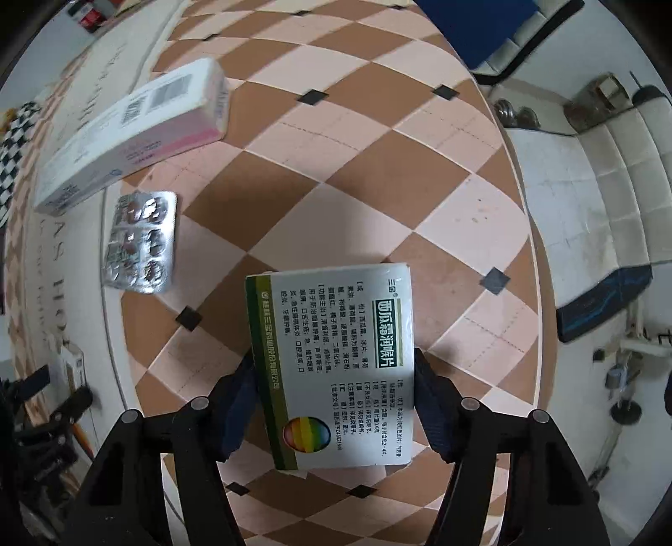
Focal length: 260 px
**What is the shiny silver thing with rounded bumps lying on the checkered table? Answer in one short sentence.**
It is a blister pack of pills.

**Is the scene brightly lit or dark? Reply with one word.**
Bright

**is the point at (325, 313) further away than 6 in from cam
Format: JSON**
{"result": false}

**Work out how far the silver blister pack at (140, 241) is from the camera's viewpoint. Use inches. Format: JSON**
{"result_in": 4.9}

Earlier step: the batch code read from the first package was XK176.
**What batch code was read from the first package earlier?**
Batch code XK176

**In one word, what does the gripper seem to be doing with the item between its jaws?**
Grasping

